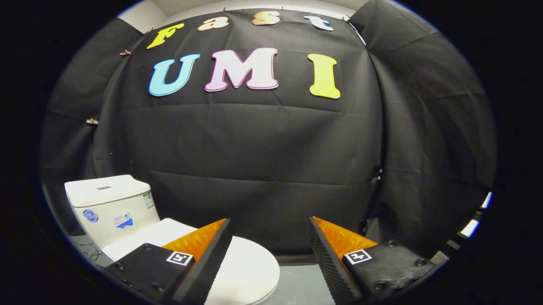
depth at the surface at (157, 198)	66 cm
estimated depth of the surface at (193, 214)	68 cm
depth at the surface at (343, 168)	72 cm
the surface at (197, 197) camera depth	68 cm
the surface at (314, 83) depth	71 cm
